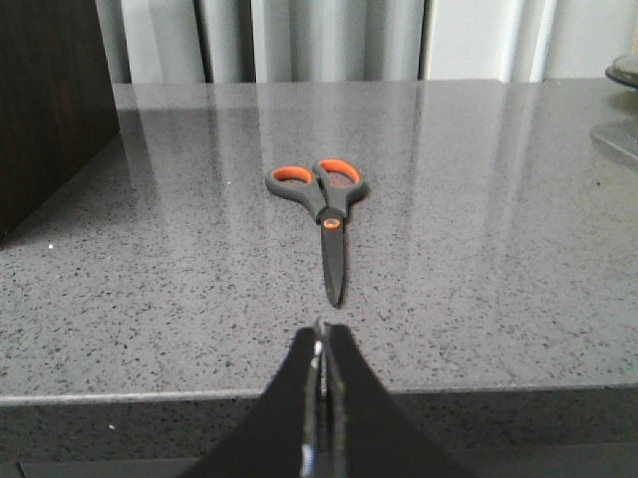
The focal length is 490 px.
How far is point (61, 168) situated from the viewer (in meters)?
0.40

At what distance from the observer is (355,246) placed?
0.32m

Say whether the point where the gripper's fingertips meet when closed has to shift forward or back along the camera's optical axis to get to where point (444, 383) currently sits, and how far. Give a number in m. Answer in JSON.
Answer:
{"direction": "forward", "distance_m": 0.094}

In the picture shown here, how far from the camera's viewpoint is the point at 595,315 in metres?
0.25

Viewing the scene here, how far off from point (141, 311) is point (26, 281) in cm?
7.9

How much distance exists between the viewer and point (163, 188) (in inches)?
15.70

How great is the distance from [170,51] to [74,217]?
0.47 m

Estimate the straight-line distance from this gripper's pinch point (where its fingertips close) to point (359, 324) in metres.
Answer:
0.13

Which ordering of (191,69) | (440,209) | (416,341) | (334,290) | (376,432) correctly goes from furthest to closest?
1. (191,69)
2. (440,209)
3. (334,290)
4. (416,341)
5. (376,432)

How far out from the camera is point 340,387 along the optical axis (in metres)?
0.09

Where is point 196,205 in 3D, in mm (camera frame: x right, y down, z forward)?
(-96, -18, 371)

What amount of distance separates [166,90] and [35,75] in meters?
0.36

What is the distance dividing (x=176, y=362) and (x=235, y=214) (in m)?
0.15

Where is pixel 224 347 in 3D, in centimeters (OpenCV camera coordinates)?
(-4.7, 5.6, 23.3)

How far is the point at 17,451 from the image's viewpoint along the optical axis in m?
0.22

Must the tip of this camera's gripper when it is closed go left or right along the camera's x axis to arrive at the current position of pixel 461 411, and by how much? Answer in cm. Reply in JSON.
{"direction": "right", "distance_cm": 5.9}

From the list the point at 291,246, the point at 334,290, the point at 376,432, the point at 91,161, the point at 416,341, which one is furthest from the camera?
the point at 91,161

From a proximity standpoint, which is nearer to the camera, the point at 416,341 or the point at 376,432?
the point at 376,432

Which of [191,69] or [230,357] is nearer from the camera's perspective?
[230,357]

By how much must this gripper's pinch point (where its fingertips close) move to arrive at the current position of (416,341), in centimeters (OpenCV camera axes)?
(4.4, 2.2, 11.8)

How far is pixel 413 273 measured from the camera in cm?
28.6

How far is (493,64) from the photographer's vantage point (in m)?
0.76

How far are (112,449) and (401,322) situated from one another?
0.14 metres

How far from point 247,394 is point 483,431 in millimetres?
106

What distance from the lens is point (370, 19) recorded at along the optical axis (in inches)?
29.74

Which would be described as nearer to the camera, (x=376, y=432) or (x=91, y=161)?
(x=376, y=432)

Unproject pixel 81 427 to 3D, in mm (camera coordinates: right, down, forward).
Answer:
(-104, 85, 211)
